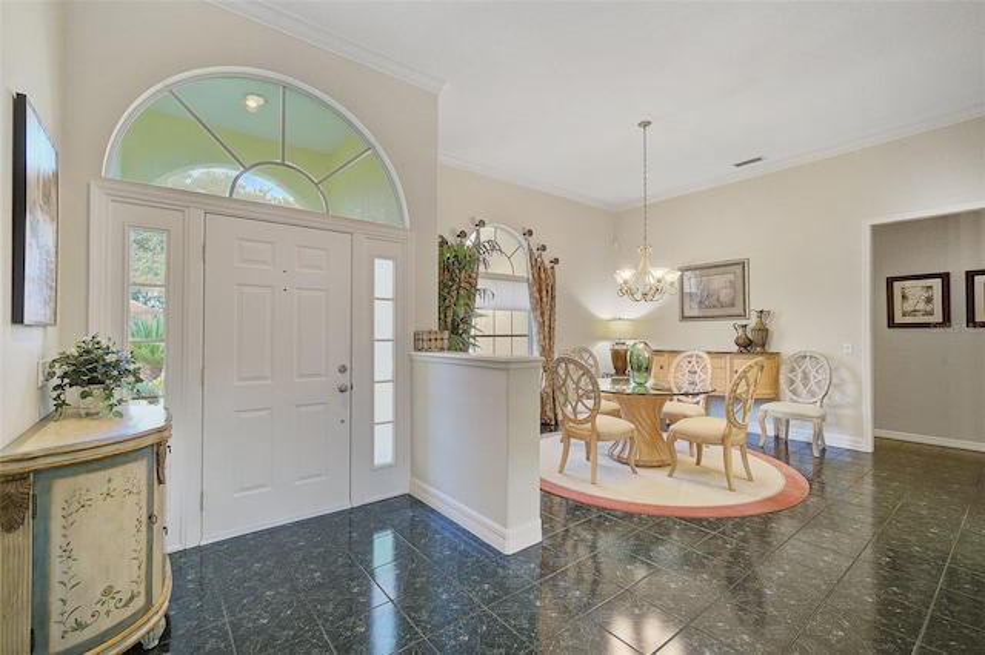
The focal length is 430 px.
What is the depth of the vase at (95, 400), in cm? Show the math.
Opposite edges: (94, 384), (94, 417)
Physical size ≈ 14.8 cm
Apparent size = 417 - 384 = 33 px
Distance from the camera = focal length · physical size / apparent size = 430 · 14.8 / 33 = 192.8 cm
